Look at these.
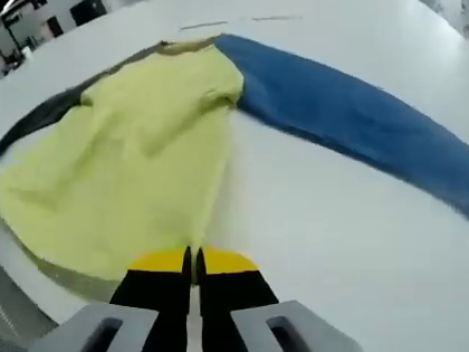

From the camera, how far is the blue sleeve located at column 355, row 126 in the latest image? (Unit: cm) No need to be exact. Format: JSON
{"value_cm": 21}
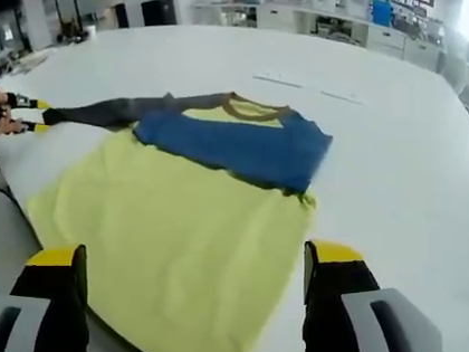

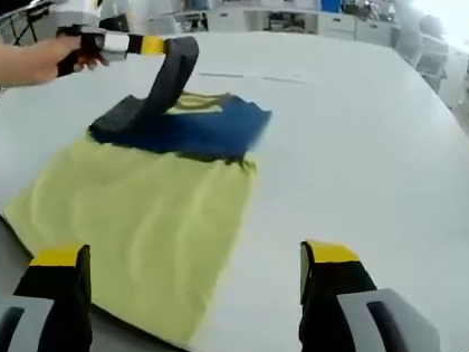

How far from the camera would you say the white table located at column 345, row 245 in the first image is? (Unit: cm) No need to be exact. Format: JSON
{"value_cm": 15}
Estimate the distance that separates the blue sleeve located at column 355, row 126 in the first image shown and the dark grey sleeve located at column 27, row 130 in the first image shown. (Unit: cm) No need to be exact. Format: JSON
{"value_cm": 55}
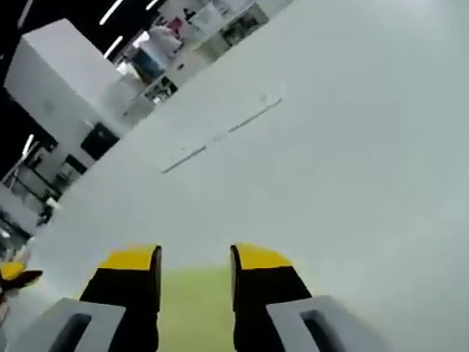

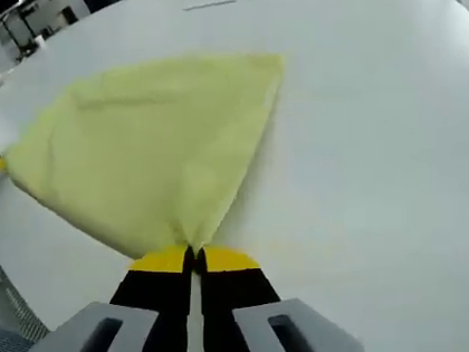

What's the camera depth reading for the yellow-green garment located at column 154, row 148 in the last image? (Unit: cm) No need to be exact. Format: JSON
{"value_cm": 18}
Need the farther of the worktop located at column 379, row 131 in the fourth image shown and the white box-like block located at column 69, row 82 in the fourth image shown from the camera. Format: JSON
{"value": "white box-like block"}
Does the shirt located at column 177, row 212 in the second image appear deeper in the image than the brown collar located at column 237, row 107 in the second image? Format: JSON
{"value": false}
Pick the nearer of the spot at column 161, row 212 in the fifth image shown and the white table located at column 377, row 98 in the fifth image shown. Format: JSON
{"value": "spot at column 161, row 212 in the fifth image shown"}
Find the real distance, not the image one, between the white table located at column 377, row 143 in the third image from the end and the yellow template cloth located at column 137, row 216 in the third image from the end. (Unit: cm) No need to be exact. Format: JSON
{"value_cm": 39}
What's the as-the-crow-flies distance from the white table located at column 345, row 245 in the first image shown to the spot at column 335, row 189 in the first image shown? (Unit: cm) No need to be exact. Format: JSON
{"value_cm": 5}
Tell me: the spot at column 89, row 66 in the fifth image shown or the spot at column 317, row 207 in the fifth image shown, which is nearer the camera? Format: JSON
{"value": "spot at column 317, row 207 in the fifth image shown"}
